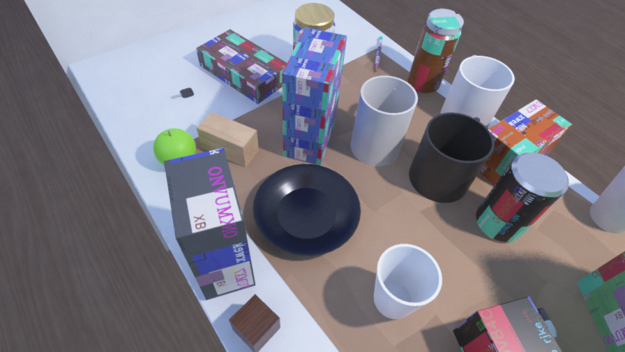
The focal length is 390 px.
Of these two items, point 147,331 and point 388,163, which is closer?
point 388,163

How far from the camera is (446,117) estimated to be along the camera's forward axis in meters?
0.560

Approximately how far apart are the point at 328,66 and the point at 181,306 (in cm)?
100.8

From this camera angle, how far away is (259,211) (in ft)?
1.758

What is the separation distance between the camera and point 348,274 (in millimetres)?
506

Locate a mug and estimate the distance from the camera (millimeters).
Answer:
(476,96), 601 millimeters

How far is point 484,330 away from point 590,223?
11.67 inches

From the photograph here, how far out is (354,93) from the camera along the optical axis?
713 mm

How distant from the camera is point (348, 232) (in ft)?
1.717

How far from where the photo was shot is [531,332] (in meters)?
0.399

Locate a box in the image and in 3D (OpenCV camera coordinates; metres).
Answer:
(523, 137), at (0.301, -0.055, 0.561)

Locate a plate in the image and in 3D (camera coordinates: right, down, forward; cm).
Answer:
(306,209), at (-0.8, 4.8, 55.6)

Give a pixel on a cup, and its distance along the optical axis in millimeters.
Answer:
[405, 281], 489 millimeters

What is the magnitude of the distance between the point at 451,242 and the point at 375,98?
0.782ft

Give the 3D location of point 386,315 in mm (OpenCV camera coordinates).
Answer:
(89, 166, 470)

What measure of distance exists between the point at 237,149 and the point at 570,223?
494 millimetres

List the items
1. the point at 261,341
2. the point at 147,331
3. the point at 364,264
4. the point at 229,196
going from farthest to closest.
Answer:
the point at 147,331 > the point at 364,264 > the point at 261,341 > the point at 229,196

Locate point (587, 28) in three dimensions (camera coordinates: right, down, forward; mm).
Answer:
(1596, -852, 2279)

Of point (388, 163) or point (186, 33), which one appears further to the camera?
point (186, 33)

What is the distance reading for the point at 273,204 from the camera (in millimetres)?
555

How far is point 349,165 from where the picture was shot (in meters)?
0.613
